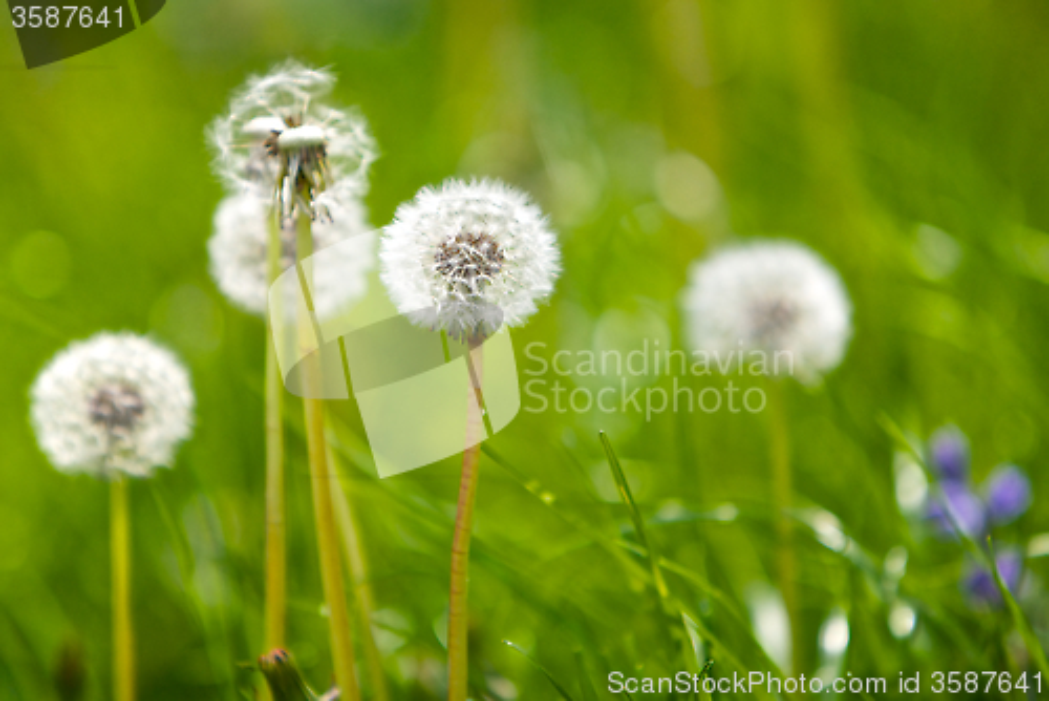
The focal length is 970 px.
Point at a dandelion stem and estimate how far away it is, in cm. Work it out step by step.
Position in the image: (275, 471)
Edge pixels: (275, 219), (275, 647)
Apparent size = 647 − 219 = 428 px
Real size ≈ 11.7 cm
Depth = focal length × real size ÷ apparent size = 970 × 11.7 ÷ 428 = 26.5 cm
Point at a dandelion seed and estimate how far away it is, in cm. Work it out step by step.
Position in the image: (468, 257)
Edge pixels: (382, 261), (559, 255)
Apparent size = √((559 − 382)² + (261 − 255)²) = 177 px
Real size ≈ 4.3 cm
Depth = focal length × real size ÷ apparent size = 970 × 4.3 ÷ 177 = 23.6 cm
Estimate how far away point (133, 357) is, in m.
0.30
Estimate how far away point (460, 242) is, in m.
0.24
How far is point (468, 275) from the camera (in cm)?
23.2
